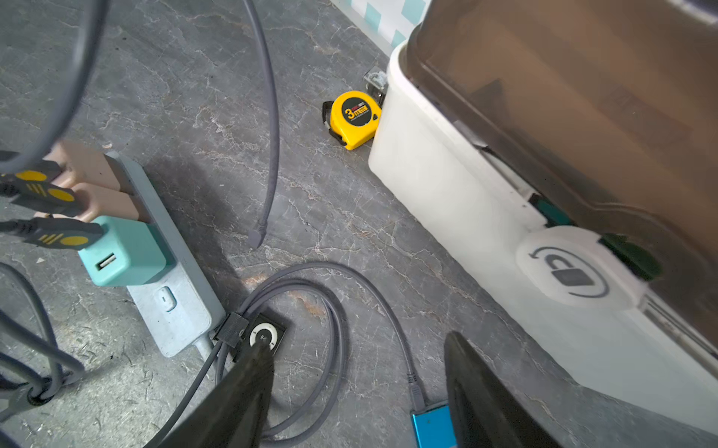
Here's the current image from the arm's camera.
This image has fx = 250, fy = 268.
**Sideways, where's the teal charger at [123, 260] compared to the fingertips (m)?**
Left 0.15 metres

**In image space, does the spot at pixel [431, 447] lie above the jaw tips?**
No

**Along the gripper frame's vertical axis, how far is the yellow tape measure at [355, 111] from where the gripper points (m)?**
Up 0.06 metres

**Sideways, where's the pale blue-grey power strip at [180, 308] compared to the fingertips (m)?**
Left 0.14 metres

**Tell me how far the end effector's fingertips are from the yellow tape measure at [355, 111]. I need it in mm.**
247 millimetres

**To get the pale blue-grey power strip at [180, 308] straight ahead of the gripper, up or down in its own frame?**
Down

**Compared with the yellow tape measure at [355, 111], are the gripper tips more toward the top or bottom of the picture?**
Bottom

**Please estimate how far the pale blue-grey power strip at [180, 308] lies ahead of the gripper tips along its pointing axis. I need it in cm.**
9 centimetres

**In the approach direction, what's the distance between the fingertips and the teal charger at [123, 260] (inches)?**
3 inches

